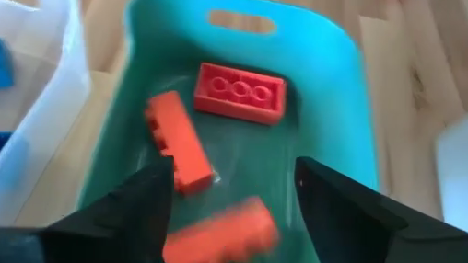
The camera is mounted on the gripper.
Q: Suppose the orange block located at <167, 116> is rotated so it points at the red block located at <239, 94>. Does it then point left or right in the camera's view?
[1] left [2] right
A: [2]
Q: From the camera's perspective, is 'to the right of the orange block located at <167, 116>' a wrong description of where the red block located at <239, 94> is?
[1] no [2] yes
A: [1]
